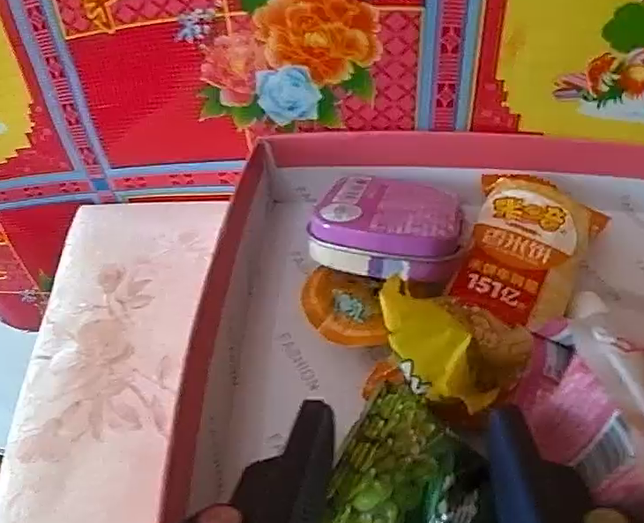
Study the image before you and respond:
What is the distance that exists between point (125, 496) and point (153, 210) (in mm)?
122

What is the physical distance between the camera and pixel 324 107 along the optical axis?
19.2 centimetres

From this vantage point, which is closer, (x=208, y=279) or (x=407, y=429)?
(x=407, y=429)

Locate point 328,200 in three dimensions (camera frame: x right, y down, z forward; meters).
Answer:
(0.002, -0.019, 0.172)

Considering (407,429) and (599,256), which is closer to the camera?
(407,429)

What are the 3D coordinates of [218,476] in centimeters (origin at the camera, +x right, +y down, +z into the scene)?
(-3.2, 6.1, 14.6)

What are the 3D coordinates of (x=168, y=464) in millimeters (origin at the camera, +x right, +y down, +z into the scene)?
(-39, 49, 122)

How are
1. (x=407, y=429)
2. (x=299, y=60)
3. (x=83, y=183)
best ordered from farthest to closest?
(x=83, y=183) → (x=299, y=60) → (x=407, y=429)

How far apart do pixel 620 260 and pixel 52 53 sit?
0.23 m

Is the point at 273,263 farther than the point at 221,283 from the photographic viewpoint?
Yes

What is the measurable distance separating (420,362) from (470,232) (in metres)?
0.07

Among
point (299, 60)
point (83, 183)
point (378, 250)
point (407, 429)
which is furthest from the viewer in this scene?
point (83, 183)

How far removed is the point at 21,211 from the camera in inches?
9.67

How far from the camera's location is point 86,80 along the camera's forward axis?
0.618ft

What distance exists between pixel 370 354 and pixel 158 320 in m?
0.08

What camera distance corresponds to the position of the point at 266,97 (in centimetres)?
19.0

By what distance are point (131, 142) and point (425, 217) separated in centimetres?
12.7

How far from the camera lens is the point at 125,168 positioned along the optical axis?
0.22m

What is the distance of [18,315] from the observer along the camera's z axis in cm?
31.7

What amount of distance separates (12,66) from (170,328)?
0.409ft

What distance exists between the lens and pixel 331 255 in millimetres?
162

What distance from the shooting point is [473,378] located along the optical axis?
13.4cm

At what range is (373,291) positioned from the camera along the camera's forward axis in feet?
0.54
